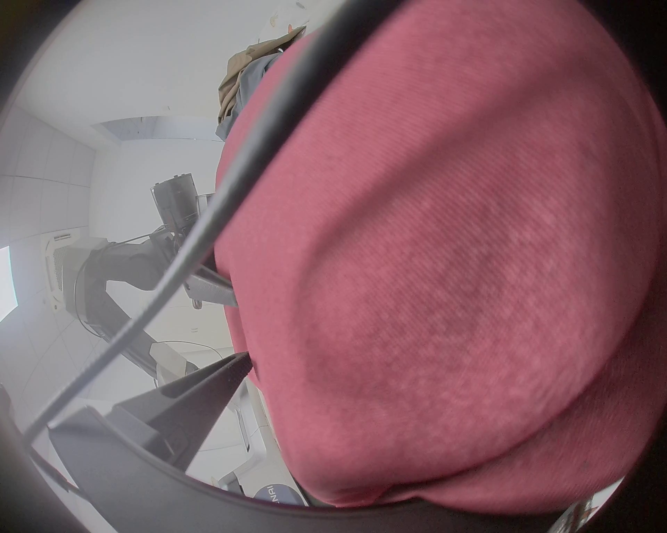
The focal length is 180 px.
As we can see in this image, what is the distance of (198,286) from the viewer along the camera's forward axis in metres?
0.11

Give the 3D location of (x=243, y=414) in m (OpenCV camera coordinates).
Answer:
(-0.202, 0.329, 0.308)

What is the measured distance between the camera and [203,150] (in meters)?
2.23

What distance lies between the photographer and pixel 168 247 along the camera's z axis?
187mm

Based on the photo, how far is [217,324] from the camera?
2.42 metres

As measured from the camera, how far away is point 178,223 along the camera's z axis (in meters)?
0.17

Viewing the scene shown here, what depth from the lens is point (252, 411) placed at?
295 mm

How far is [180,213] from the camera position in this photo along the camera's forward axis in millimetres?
169

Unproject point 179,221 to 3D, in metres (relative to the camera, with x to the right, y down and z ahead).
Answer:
(-0.183, -0.055, 0.171)

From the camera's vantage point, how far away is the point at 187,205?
17.3 cm

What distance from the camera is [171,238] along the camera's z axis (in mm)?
183
